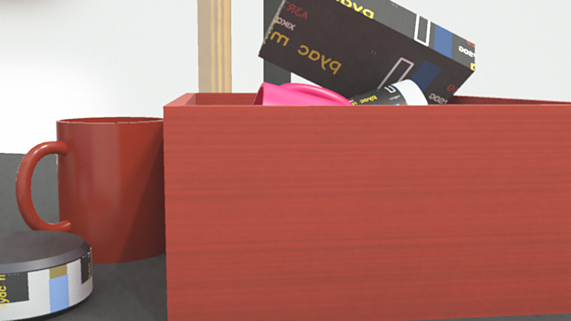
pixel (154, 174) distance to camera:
467 millimetres.
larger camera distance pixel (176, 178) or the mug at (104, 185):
The mug at (104, 185).
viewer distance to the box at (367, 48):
533 millimetres.
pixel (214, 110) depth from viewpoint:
321 millimetres.
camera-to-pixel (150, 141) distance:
462 millimetres.
